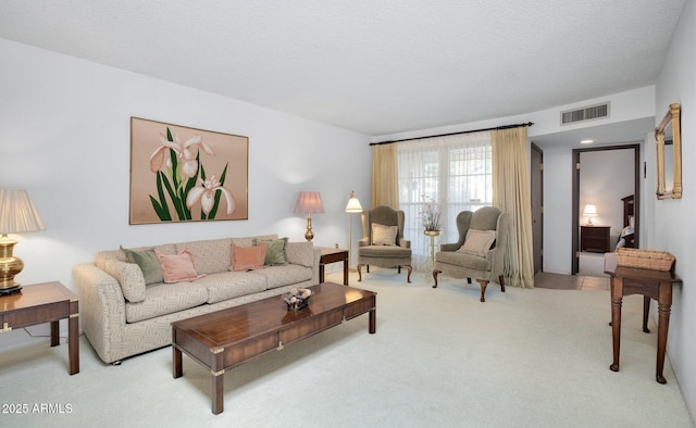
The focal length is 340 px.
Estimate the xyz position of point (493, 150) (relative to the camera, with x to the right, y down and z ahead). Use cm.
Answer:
(219, -96, 513)

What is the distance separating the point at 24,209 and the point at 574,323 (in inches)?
190

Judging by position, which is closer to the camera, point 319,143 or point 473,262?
point 473,262

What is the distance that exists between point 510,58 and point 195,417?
11.7ft

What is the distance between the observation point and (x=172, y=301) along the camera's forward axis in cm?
281

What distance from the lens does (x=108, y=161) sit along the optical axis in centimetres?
323

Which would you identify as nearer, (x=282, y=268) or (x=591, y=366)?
(x=591, y=366)

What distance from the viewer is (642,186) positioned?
5230 millimetres

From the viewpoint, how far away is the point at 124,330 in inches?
99.8

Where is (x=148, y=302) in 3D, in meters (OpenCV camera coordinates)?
(-1.57, 0.70, 2.68)

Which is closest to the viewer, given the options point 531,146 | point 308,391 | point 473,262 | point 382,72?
point 308,391

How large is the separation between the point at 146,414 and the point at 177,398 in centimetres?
19

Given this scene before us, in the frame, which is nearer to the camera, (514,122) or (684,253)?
(684,253)

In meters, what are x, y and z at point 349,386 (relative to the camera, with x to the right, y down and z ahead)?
(0.01, 1.13, 2.23)

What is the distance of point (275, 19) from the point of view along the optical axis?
7.84 feet

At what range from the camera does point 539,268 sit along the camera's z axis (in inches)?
242

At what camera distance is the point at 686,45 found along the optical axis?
2201 millimetres

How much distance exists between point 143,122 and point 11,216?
4.73 feet

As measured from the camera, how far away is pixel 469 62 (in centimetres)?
309

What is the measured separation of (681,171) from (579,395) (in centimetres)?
164

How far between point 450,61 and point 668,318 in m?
2.52

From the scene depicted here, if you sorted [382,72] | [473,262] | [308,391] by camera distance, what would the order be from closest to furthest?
[308,391] < [382,72] < [473,262]

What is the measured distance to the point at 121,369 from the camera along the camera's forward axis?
2.44 meters
